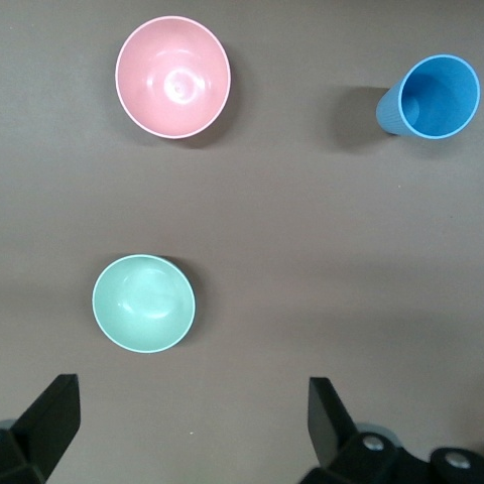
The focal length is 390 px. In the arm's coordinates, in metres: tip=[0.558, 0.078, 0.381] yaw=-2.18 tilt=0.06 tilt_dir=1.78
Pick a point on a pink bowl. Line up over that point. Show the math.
Pink bowl: pixel (172, 68)
Spot straight below the gripper: (225, 241)
Offset right in the image ≈ -0.063 m
Offset up in the image ≈ 0.223 m
Image right, in the arm's axes = (cos(yaw), sin(yaw)) = (cos(-2.18), sin(-2.18)) = (-0.572, -0.820)
Image up, in the arm's axes = (-sin(yaw), cos(yaw)) = (0.820, -0.572)
Move = offset right * image right + offset up * image up = -0.063 * (-0.572, -0.820) + 0.223 * (0.820, -0.572) = (0.219, -0.076) m
New position = tip + move = (0.558, 0.078) + (0.219, -0.076) = (0.777, 0.002) m
Length of the move = sqrt(0.219^2 + (-0.076)^2) = 0.232 m
Already lined up (within 0.02 m)? 0.232 >= 0.02, so no
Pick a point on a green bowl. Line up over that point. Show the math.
Green bowl: pixel (143, 296)
Spot straight below the gripper: (225, 241)
Offset right in the image ≈ -0.117 m
Offset up in the image ≈ -0.080 m
Image right, in the arm's axes = (cos(yaw), sin(yaw)) = (cos(-2.18), sin(-2.18)) = (-0.572, -0.820)
Image up, in the arm's axes = (-sin(yaw), cos(yaw)) = (0.820, -0.572)
Move = offset right * image right + offset up * image up = -0.117 * (-0.572, -0.820) + (-0.080) * (0.820, -0.572) = (0.001, 0.142) m
New position = tip + move = (0.558, 0.078) + (0.001, 0.142) = (0.559, 0.220) m
Length of the move = sqrt(0.001^2 + 0.142^2) = 0.142 m
Already lined up (within 0.02 m)? 0.142 >= 0.02, so no
